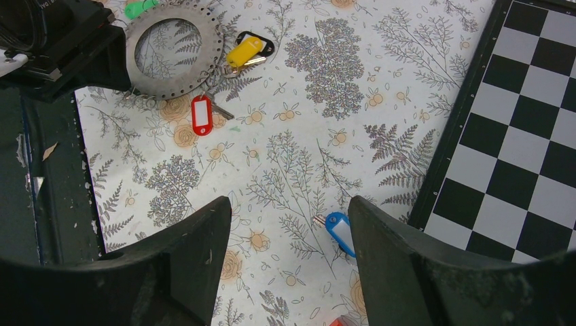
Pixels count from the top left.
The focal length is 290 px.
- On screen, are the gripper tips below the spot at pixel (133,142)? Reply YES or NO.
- YES.
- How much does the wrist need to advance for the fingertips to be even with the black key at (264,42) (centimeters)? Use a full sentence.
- Depth-wise, along the approach, the black key at (264,42) lies in front of the fingers by 24.7 centimeters.
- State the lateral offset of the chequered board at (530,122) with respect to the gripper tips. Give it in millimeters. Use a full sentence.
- The arm's lateral step to align the jaws with the chequered board at (530,122) is 224 millimeters to the right.
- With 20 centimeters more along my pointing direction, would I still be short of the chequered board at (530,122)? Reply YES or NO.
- NO
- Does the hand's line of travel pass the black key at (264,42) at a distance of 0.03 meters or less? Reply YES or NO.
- NO
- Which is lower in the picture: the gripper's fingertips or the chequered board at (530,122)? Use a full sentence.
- The gripper's fingertips are lower in the picture.
